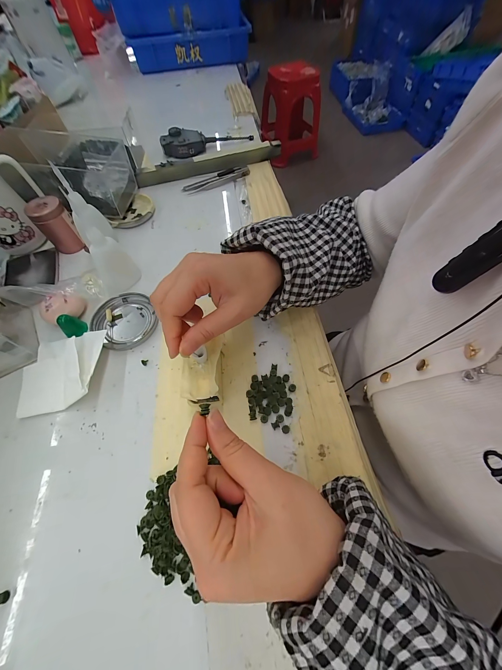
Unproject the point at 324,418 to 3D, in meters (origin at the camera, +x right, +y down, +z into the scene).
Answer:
(0.074, 0.084, 0.244)

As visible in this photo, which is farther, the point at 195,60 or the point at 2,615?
the point at 195,60

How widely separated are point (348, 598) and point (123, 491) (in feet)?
0.64

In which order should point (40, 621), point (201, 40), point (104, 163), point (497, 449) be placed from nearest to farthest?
point (497, 449) → point (40, 621) → point (104, 163) → point (201, 40)

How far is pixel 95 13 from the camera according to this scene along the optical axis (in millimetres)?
737

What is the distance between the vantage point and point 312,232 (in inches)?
10.24

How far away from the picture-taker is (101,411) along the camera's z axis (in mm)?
253

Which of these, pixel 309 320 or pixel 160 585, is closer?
pixel 160 585

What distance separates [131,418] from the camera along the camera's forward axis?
0.25 m

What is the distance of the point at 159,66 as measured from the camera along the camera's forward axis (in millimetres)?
750

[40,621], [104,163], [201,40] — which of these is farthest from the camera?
[201,40]

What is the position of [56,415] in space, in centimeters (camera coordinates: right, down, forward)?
(-20.2, 8.3, 25.2)

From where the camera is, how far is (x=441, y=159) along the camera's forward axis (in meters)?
0.20

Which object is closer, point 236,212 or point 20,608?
point 20,608

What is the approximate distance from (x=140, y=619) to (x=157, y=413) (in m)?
0.15

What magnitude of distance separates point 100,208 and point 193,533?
446mm

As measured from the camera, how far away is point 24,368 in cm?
27.1

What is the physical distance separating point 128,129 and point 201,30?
20.57 inches

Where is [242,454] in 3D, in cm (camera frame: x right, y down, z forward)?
(-0.5, 7.3, 14.8)

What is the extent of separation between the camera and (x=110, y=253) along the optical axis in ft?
0.94

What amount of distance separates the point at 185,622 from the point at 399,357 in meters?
0.27

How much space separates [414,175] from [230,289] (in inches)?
8.88

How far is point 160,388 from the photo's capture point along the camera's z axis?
26.3 cm
